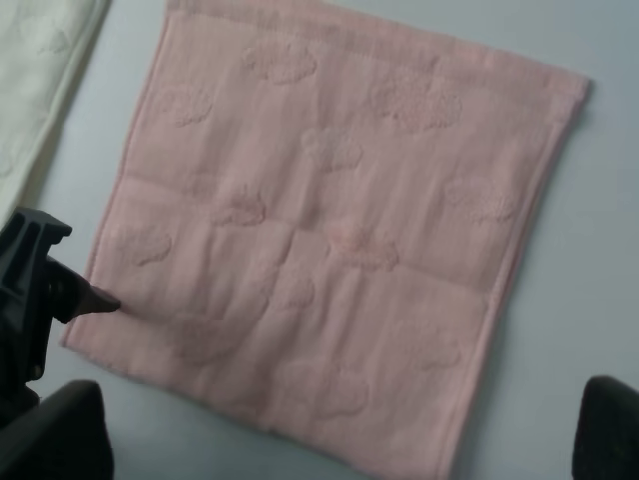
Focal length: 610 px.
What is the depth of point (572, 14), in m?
0.35
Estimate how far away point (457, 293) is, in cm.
35.1
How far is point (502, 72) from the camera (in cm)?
35.1
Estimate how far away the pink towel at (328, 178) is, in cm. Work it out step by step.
Actual size ≈ 25.5 cm
Opposite edges: (242, 420), (386, 20)
Size in pixels = √((386 - 242)² + (420 - 20)²) = 425 px
Depth = focal length × actual size / size in pixels = 610 × 25.5 / 425 = 36.6 cm
